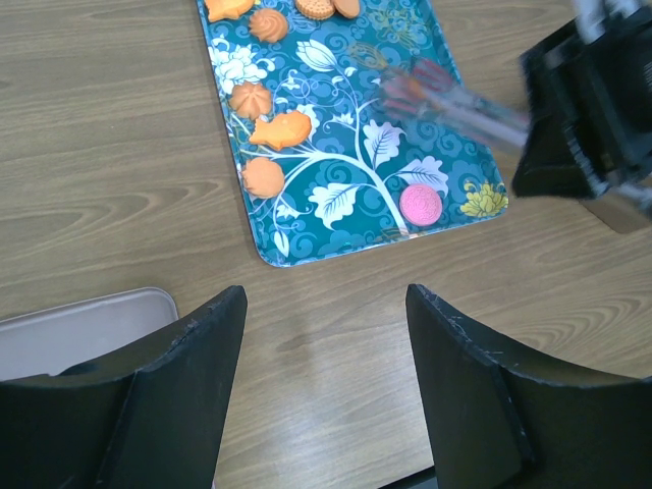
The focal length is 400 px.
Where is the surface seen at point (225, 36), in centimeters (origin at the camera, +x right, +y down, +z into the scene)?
(-10.9, -22.2, 41.5)

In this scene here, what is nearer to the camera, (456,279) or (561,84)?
(561,84)

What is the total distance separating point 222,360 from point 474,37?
51.5 centimetres

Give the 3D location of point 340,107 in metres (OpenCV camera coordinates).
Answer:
(0.012, -0.147, 0.417)

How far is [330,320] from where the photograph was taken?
0.359 meters

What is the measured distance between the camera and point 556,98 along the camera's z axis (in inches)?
8.85

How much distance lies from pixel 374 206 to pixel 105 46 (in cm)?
31.0

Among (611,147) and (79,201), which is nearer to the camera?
(611,147)

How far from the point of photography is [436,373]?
111 mm

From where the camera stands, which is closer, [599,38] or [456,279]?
[599,38]

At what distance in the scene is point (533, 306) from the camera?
1.318 feet

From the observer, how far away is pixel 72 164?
35.3 centimetres

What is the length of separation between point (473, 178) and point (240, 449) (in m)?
0.343

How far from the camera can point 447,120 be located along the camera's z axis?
334mm

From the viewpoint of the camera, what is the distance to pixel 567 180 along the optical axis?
0.251 m

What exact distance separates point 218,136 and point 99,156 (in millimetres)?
108

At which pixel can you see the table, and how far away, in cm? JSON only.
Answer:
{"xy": [123, 153], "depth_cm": 36.4}

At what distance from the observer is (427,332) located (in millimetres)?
121
